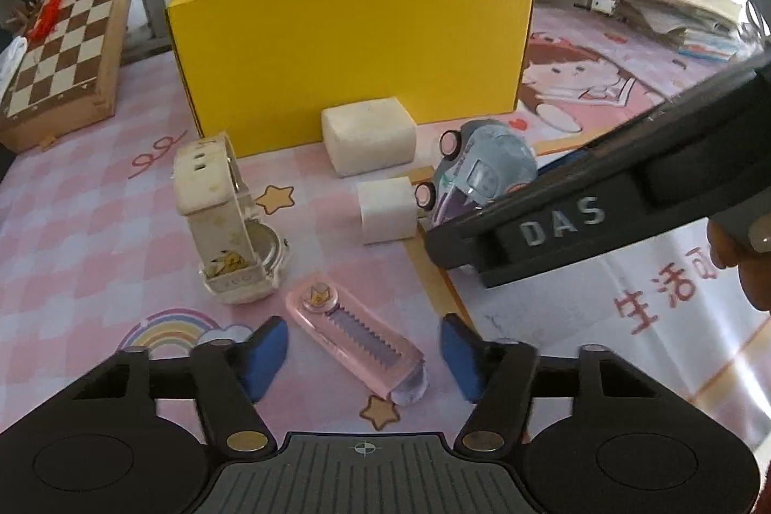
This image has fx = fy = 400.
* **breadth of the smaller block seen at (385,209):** 0.03 m.
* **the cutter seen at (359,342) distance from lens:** 0.16 m.
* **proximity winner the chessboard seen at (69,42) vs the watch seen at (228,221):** The watch.
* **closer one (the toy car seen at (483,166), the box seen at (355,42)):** The toy car.
